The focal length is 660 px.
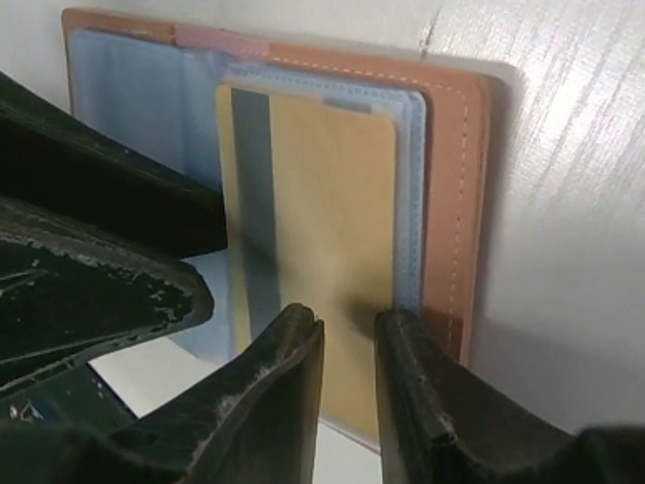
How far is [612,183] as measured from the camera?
4.48 inches

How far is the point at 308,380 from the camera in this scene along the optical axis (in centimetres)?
11.9

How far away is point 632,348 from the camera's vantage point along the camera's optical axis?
120 mm

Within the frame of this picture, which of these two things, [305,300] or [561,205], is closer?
[561,205]

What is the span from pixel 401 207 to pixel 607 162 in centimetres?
4.1

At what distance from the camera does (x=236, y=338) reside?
0.640 feet

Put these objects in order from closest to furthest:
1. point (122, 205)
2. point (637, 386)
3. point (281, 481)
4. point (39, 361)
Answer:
1. point (281, 481)
2. point (637, 386)
3. point (39, 361)
4. point (122, 205)

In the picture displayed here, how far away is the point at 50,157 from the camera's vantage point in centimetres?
16.7

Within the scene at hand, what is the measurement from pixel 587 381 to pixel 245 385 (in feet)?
0.240

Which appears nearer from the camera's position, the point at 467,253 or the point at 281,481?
the point at 281,481

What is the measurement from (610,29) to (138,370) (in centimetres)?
21.2

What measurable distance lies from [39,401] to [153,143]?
0.207 meters

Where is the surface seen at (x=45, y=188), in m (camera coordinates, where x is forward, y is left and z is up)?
(0.171, 0.071, 0.014)

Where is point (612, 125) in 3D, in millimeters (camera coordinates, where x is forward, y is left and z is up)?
(111, -51, 20)

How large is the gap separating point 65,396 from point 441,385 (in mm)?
269

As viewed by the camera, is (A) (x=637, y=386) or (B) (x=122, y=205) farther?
(B) (x=122, y=205)

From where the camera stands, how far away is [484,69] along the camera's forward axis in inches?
4.90

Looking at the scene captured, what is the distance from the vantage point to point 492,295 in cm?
13.8

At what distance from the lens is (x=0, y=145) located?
6.48 inches

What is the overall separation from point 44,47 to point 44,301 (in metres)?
0.125

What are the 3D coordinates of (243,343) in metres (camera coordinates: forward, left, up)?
(0.194, 0.023, -0.030)

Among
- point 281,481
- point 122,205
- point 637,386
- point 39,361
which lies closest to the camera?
point 281,481

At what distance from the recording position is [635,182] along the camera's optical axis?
0.364 feet
